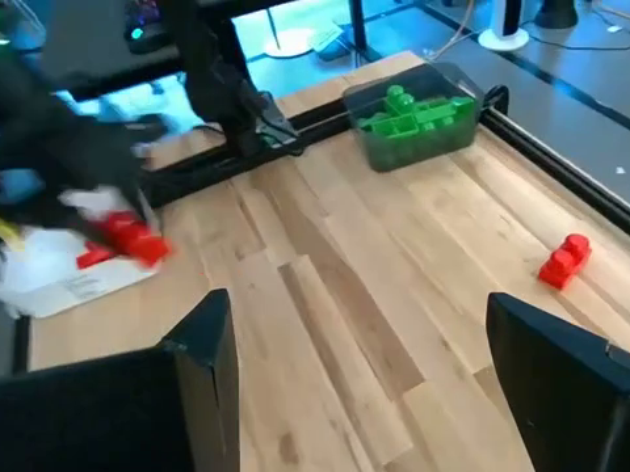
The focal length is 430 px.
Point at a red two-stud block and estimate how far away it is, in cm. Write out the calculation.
Pixel: (568, 257)
Opposite edges: (546, 283), (586, 239)
Span in pixels = √((586 - 546)² + (283 - 239)²) = 59 px
Physical span ≈ 6.7 cm
Depth = focal length × physical span / span in pixels = 430 × 6.7 / 59 = 48.8 cm
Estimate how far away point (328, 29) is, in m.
2.917
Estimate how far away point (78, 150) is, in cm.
33.8
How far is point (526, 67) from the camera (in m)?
2.395
